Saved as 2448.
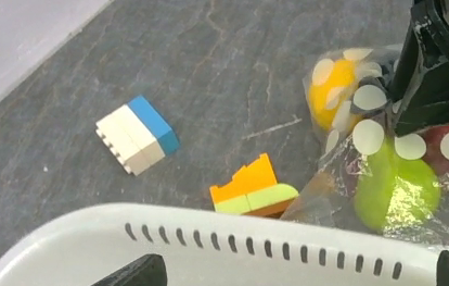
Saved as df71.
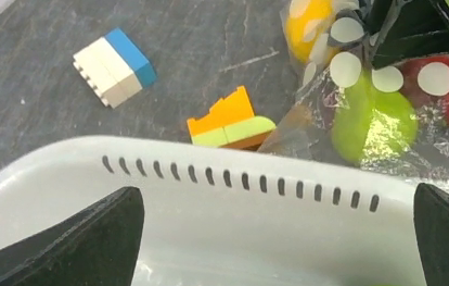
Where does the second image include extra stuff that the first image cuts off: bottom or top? bottom
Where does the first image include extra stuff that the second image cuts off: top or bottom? top
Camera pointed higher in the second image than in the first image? no
